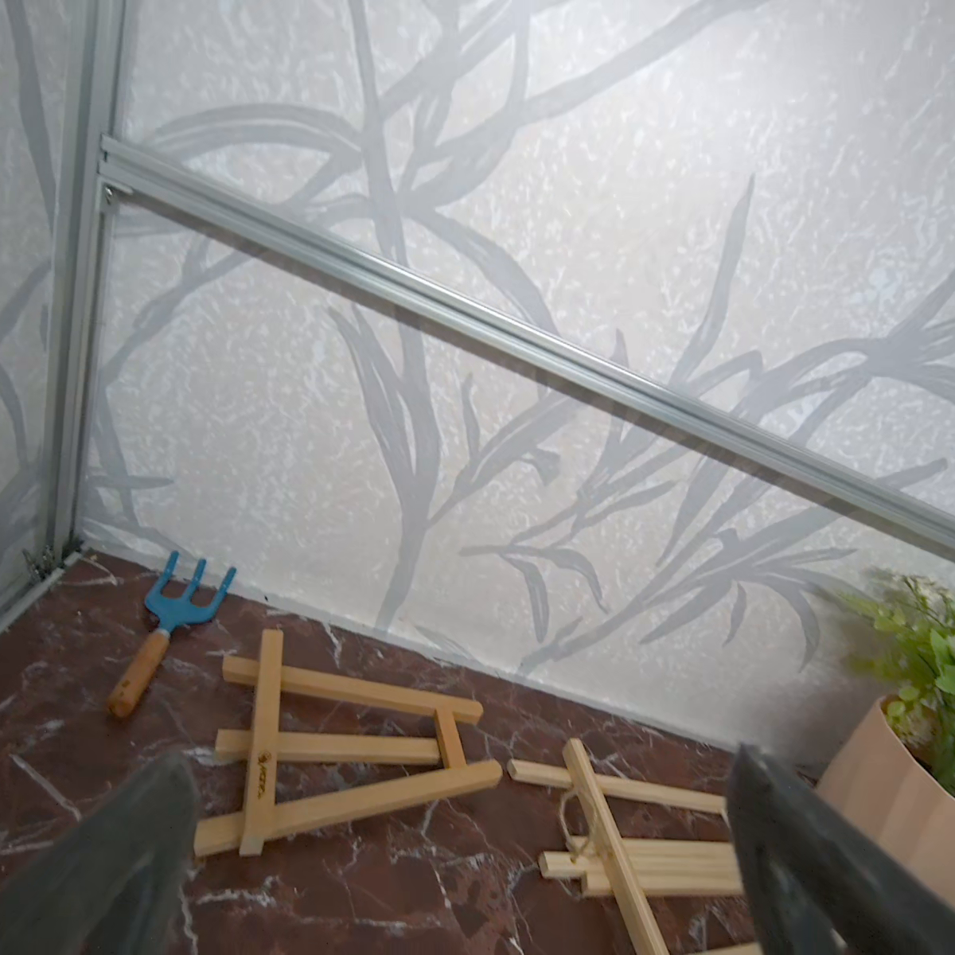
Input: How much reach is still needed along the approach axis to get level with the easel seen at (267, 820)?
Output: Approximately 186 millimetres.
Input: What vertical correction in the tool frame aligns the tool tip with the easel seen at (267, 820)?
Output: Down by 309 millimetres.
Input: In image terms, is the easel seen at (267, 820) left of the end effector?
Output: Yes.
